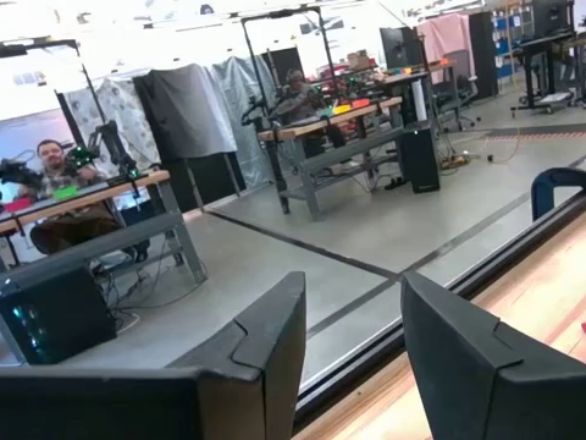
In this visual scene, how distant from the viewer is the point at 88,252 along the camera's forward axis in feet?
8.916

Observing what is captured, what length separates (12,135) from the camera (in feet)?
11.732

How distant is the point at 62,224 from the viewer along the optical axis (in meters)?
2.996

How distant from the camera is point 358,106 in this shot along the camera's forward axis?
377.5cm

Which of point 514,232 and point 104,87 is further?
point 104,87

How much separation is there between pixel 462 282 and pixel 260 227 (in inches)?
142.94

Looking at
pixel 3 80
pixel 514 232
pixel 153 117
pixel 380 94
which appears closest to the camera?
pixel 514 232

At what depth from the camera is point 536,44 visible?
4717 mm

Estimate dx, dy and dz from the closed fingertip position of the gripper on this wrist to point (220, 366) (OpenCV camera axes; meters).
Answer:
(-0.029, 0.002, -0.049)

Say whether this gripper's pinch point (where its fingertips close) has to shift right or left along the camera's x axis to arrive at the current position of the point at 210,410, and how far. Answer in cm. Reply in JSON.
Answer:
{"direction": "left", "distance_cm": 2.6}

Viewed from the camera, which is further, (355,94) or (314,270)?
(355,94)

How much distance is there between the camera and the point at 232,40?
17.097ft

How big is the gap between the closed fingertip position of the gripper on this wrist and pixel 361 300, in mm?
2193

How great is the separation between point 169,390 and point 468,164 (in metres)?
4.519

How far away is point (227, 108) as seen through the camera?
17.483 feet

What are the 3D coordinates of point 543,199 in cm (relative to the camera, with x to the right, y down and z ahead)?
(40.6, -3.3, 60.8)

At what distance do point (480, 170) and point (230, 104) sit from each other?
3256 millimetres

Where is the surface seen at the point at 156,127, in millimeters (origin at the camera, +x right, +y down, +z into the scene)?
(-1686, -1150, 5071)

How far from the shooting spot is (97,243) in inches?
109.69

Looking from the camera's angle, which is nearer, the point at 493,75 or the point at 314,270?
the point at 314,270

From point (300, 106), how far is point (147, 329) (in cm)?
237.1

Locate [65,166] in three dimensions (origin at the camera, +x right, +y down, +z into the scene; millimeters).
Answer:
(-1669, -391, 3028)

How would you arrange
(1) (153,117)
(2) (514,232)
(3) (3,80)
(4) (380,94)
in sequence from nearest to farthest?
(2) (514,232) → (3) (3,80) → (4) (380,94) → (1) (153,117)

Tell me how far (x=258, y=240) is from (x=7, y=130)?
233.0 cm

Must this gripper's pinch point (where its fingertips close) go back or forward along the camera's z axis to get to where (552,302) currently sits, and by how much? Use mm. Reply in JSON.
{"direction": "forward", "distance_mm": 263}

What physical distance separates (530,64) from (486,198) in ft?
9.916

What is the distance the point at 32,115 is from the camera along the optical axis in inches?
141.83
